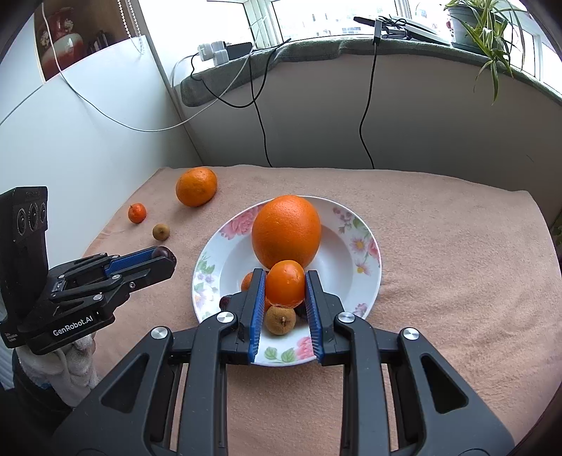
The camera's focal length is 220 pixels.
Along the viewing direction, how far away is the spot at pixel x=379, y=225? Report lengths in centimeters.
Roughly 22.8cm from the viewpoint.
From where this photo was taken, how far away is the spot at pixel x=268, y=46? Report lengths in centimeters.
Looks like 86.5cm.
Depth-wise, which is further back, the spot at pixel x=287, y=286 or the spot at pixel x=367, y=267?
The spot at pixel x=367, y=267 is farther.
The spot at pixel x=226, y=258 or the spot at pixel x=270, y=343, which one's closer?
the spot at pixel x=270, y=343
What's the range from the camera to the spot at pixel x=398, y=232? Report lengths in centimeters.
Around 21.3cm.
